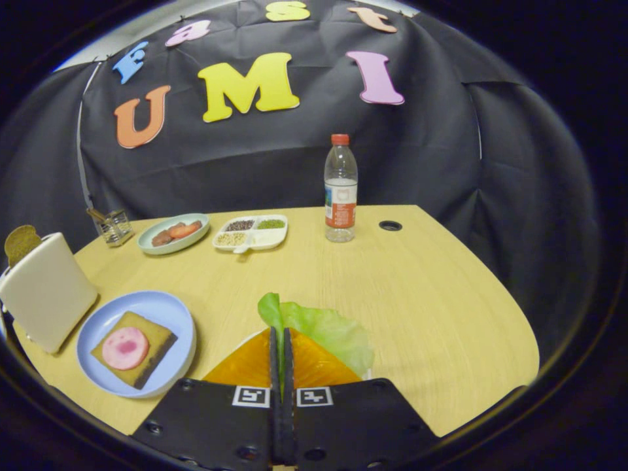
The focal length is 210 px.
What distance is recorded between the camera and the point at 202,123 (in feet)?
1.948

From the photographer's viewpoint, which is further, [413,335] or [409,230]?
[409,230]

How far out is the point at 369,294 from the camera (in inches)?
11.10

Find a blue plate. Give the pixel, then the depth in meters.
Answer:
[172, 311], 0.230 meters

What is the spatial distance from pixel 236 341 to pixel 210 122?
0.791 metres

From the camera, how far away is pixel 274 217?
0.551 meters

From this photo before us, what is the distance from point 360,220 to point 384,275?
0.807 feet

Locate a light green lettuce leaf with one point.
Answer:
(330, 330)

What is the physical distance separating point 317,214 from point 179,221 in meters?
0.423

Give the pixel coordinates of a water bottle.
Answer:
(341,190)

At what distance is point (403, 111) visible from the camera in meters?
0.575

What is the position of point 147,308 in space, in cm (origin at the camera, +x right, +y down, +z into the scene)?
(-25.2, 13.0, 22.8)

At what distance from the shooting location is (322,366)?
9.0 centimetres

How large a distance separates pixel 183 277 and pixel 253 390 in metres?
0.353

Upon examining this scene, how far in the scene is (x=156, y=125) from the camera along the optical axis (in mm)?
553

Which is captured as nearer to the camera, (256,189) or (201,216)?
(201,216)

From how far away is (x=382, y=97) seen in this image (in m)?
0.553

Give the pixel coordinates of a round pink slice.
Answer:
(125, 348)

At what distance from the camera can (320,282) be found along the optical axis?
0.316 meters

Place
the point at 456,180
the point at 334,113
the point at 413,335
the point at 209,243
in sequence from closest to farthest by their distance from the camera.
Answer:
the point at 413,335
the point at 209,243
the point at 334,113
the point at 456,180

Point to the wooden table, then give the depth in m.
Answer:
(420, 294), 0.267 m

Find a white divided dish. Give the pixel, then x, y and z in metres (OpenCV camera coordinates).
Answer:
[250,233], at (-0.145, -0.006, 0.471)

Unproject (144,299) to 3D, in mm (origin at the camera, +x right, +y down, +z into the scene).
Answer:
(-263, 116, 236)
